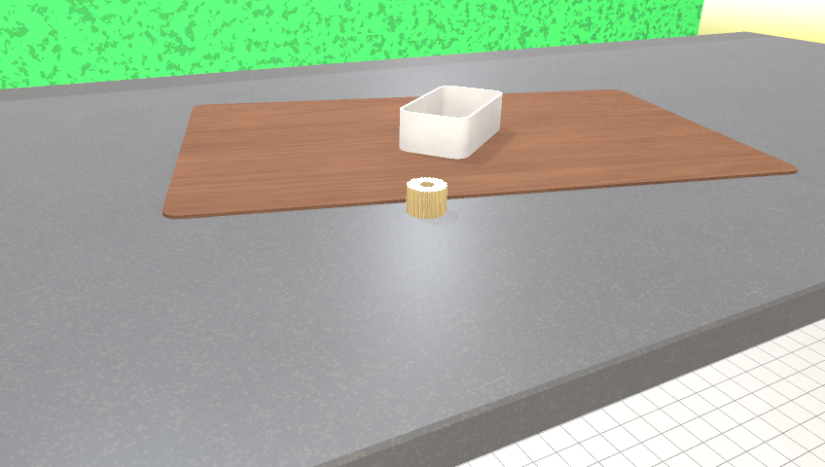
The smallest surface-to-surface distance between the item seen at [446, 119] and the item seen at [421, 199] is 0.09 meters.
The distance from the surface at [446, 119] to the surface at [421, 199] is 0.12 meters.
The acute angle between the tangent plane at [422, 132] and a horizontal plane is 90 degrees.
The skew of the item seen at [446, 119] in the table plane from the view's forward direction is 23 degrees.
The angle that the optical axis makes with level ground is 25 degrees.
